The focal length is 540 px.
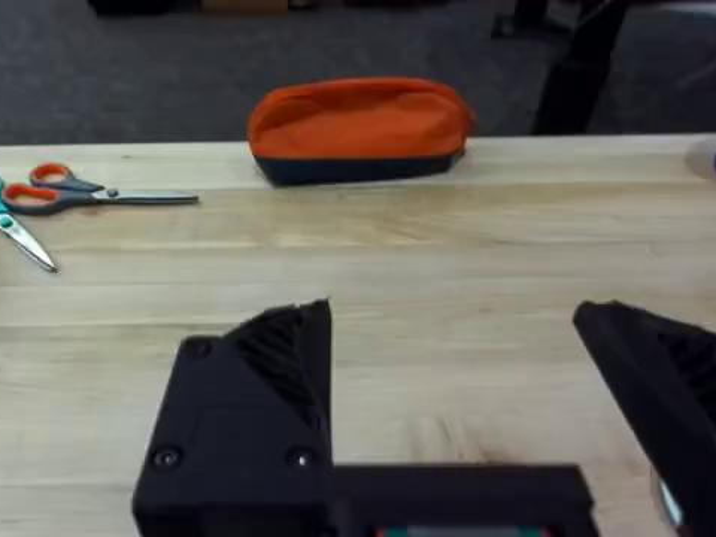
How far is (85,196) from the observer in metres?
0.57

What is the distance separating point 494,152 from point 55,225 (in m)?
0.49

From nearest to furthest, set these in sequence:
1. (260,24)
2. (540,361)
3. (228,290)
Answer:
(540,361) < (228,290) < (260,24)

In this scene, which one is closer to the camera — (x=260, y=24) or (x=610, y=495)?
(x=610, y=495)

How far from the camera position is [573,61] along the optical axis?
1468 millimetres

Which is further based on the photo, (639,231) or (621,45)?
(621,45)

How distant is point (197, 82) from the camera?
96.40 inches

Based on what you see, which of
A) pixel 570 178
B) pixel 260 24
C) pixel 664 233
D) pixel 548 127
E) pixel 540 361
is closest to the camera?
pixel 540 361

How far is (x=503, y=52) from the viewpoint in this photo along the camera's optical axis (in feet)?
8.69

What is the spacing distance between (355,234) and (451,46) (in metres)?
2.44

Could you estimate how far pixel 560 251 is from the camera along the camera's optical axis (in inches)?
21.09

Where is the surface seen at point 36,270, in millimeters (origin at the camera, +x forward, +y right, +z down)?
(506, -308, 2)

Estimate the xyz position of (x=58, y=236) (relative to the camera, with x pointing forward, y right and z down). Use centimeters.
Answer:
(53.8, -30.4, -3.2)

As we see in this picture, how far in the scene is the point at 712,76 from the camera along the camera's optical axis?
240.5 cm

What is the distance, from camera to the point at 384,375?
0.44m

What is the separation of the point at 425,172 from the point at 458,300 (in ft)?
0.59

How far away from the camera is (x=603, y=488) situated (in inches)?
15.11

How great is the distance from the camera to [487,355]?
1.488 feet

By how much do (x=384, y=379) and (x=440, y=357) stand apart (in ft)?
0.17

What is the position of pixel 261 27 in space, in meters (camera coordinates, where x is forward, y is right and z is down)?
(2.840, -0.506, -1.262)

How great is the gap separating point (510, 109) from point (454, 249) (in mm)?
1950

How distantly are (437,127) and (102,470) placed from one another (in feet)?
1.46

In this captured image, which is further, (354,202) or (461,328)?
(354,202)
